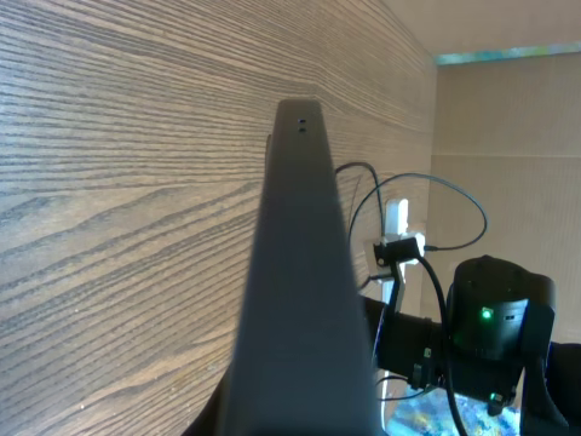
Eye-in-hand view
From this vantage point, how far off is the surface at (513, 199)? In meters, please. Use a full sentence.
The distance from the camera to the surface at (513, 199) is 0.917 m.
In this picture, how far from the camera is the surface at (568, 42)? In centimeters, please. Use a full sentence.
The surface at (568, 42) lies at roughly 81.1 cm from the camera.
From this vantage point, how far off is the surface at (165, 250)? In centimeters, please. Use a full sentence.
The surface at (165, 250) appears at a camera distance of 26.5 cm.
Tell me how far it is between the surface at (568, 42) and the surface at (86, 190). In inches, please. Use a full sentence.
A straight line from the surface at (568, 42) to the surface at (86, 190) would be 37.7 in long.
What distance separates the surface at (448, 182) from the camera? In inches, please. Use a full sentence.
From where the picture was taken, the surface at (448, 182) is about 38.7 in away.
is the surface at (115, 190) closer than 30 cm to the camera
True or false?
true
